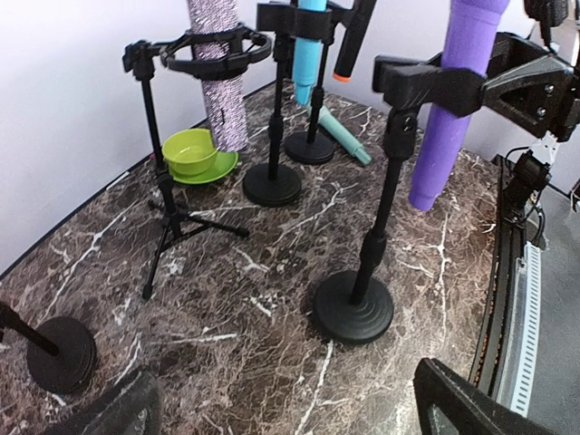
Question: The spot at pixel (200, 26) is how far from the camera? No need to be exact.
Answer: 21 centimetres, roughly.

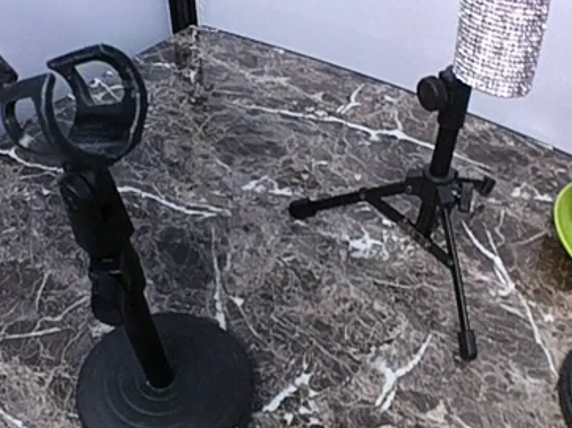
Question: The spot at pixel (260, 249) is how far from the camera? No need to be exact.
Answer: 42 centimetres, roughly.

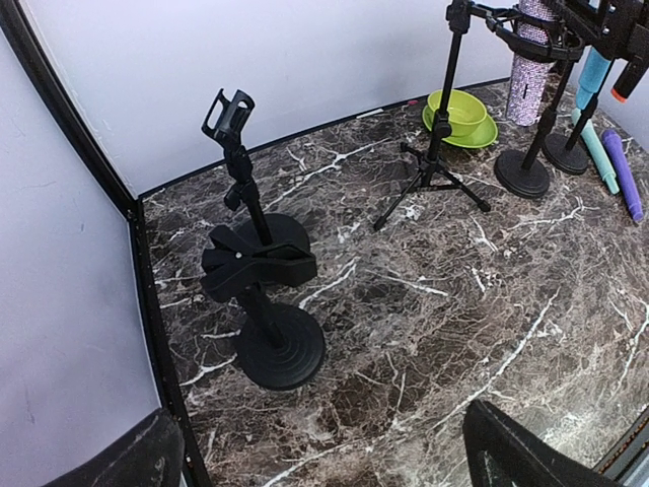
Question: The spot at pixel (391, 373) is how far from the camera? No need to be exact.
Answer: 39 centimetres, roughly.

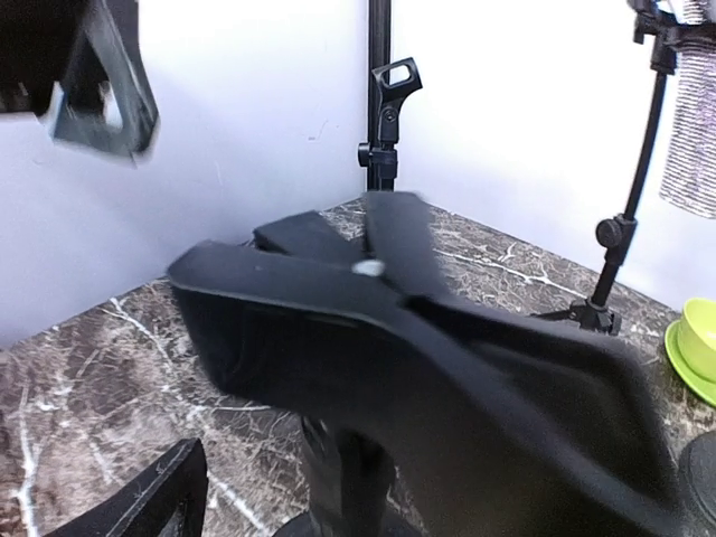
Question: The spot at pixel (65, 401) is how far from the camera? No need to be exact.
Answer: 28 centimetres, roughly.

